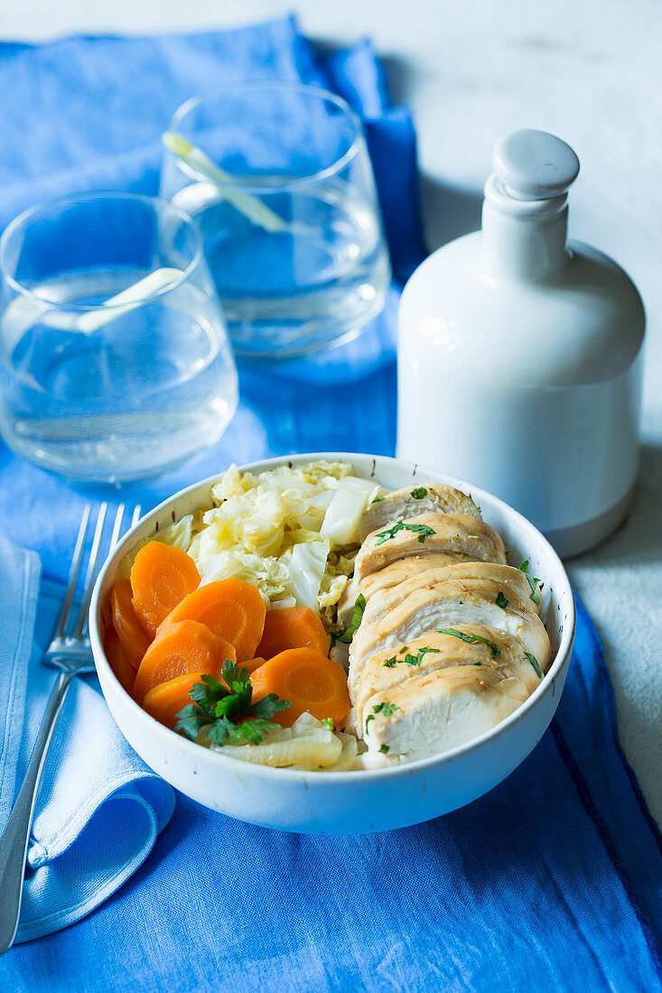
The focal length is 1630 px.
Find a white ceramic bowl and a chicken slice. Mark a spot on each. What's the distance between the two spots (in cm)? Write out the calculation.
White ceramic bowl: at (359, 786), depth ~ 53.5 cm
Chicken slice: at (444, 616), depth ~ 57.2 cm
Offset in the image plane ~ 6.1 cm
Depth offset = 57.2 - 53.5 = 3.7 cm
Distance = sqrt(offset in the image plane**2 + depth offset**2) = sqrt(6.1**2 + 3.7**2) = 7.1 cm
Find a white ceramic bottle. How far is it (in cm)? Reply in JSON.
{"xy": [526, 357], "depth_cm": 66.1}
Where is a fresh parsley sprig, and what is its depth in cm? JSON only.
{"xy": [228, 709], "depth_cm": 55.7}
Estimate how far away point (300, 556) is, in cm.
62.2
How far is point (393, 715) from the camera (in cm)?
54.1
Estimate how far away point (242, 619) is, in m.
0.592
